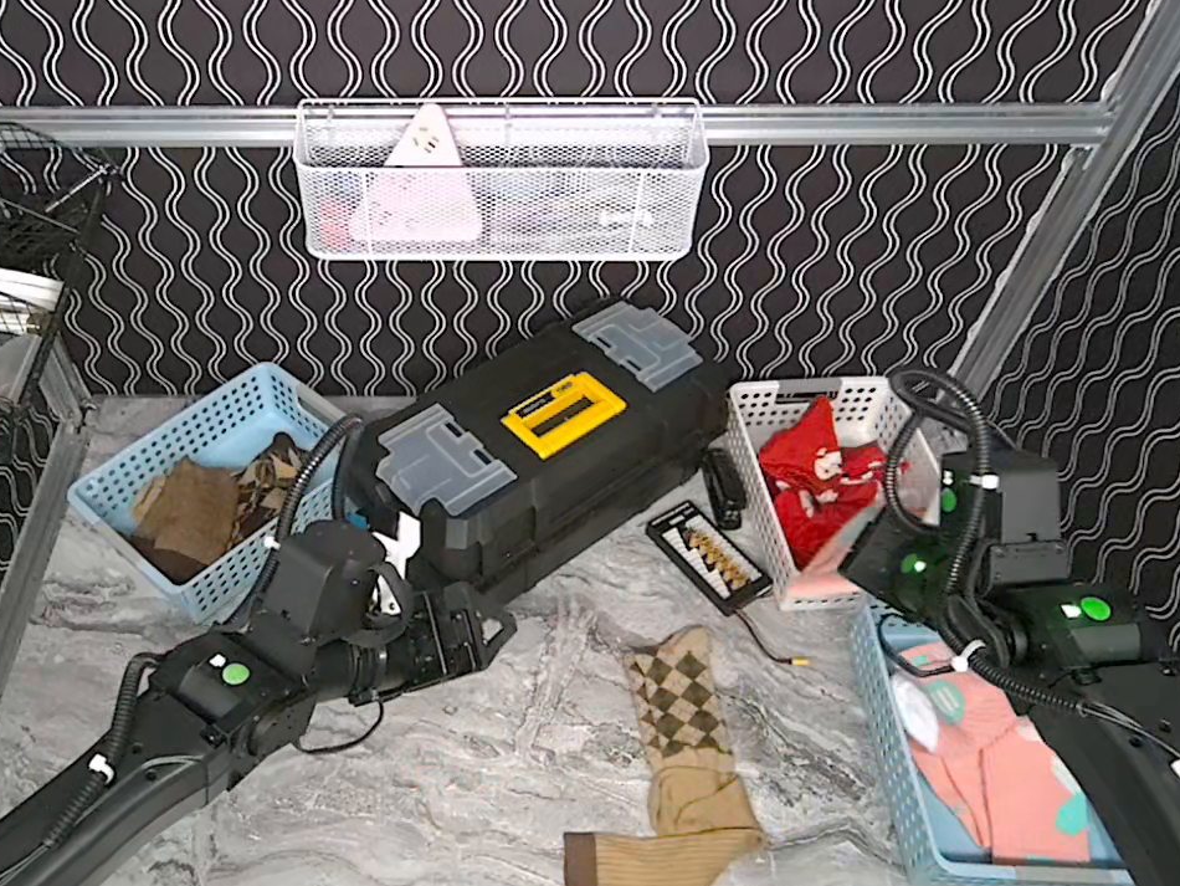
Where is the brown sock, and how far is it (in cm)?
(184, 523), 99.9 cm
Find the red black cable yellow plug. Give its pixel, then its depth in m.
(788, 661), 0.985 m
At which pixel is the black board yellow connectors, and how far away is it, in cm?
(706, 553), 105.9 cm
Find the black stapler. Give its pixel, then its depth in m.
(723, 485), 1.110 m
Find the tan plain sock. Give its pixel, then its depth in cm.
(706, 819), 87.6 cm
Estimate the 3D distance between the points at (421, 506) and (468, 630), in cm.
24.4
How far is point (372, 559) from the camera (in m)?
0.598
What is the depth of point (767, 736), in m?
0.939
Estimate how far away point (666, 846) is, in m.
0.860
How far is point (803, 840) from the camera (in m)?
0.873
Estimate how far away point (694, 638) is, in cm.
99.6
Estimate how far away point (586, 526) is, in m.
0.977
